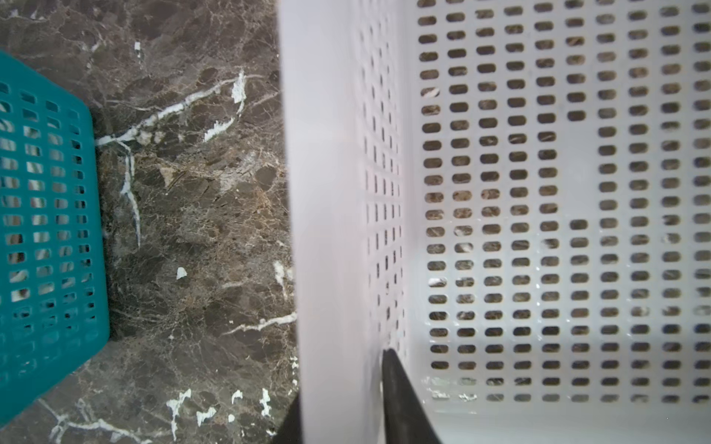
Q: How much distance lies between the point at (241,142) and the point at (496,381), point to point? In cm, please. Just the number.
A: 23.6
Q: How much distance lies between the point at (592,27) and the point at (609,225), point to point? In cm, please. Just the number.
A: 10.9
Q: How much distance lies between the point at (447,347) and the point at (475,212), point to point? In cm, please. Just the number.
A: 8.5
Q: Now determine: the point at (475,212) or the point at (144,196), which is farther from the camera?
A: point at (144,196)
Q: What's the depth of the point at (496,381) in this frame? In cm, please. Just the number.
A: 16.2
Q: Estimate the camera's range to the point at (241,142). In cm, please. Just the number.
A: 18.8
